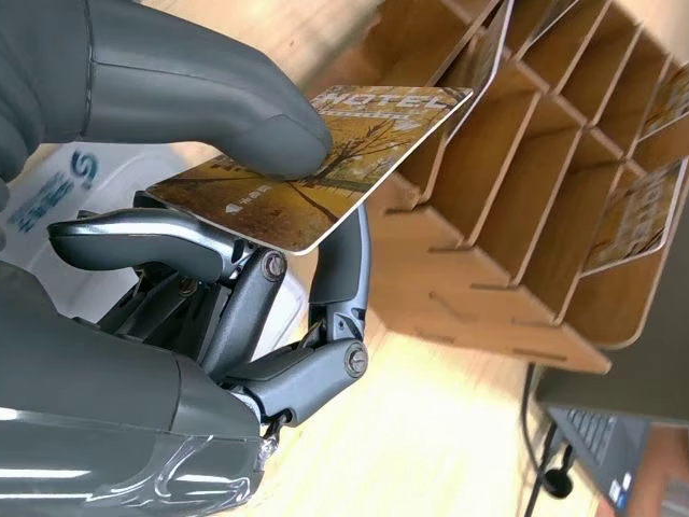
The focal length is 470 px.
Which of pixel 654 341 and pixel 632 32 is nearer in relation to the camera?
pixel 632 32

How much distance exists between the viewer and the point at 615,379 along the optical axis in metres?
0.353

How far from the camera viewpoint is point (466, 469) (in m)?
0.350

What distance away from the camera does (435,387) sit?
32.9cm

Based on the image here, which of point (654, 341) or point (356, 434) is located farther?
point (654, 341)

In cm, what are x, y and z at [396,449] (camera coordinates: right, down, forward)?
(3.4, 12.4, 29.9)

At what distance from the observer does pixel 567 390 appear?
0.380 metres

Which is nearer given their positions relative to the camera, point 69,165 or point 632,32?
point 69,165

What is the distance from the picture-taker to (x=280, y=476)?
0.238 metres

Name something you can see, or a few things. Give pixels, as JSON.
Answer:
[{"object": "card", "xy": [342, 194]}, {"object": "reader", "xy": [57, 189]}, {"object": "rack", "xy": [535, 227]}]

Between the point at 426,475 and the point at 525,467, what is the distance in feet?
0.461

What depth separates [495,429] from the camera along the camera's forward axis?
14.90 inches

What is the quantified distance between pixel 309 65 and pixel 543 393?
32.2 centimetres

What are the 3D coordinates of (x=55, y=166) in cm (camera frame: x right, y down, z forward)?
(-11.3, -3.6, 17.6)

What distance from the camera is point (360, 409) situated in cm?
27.9

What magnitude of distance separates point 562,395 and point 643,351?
0.225 feet

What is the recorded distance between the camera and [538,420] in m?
0.423

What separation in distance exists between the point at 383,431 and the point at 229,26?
0.832ft
